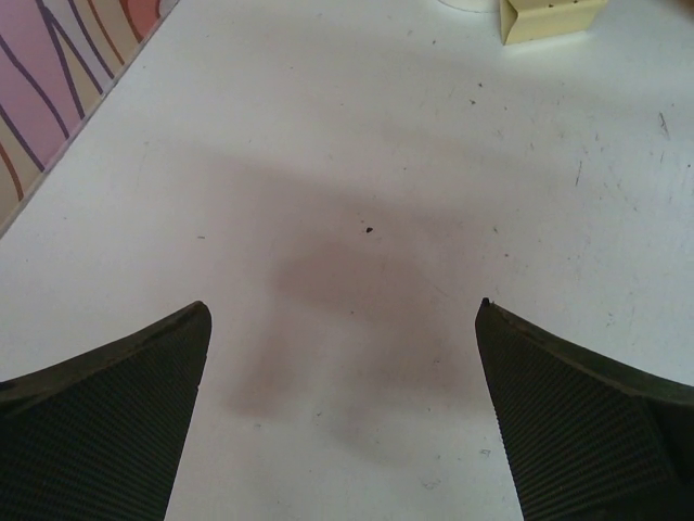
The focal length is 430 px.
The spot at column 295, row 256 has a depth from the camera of 8.3 inches.
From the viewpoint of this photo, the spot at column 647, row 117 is 8.9 inches away.
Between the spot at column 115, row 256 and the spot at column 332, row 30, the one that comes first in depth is the spot at column 115, row 256.
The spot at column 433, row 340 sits 7.5 inches from the camera.
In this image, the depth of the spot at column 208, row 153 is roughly 9.4 inches.
